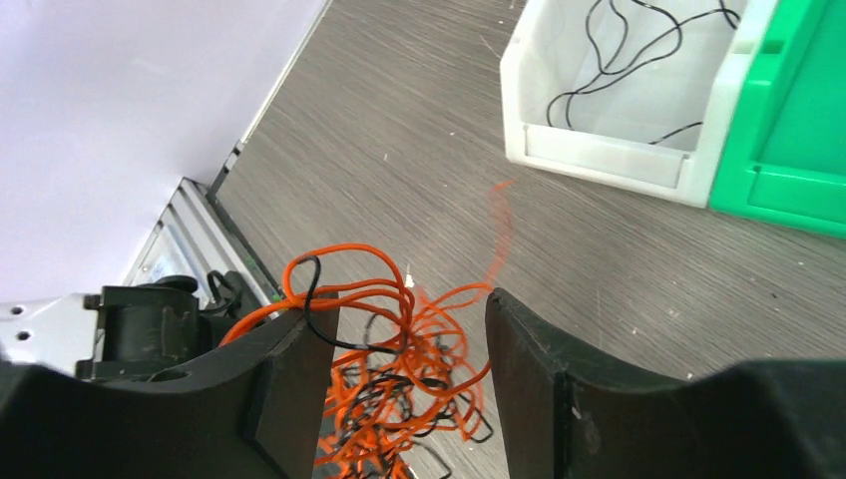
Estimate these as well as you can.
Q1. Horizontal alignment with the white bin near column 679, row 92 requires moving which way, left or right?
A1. Right.

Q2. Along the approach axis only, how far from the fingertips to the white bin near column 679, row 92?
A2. 15.8 centimetres.

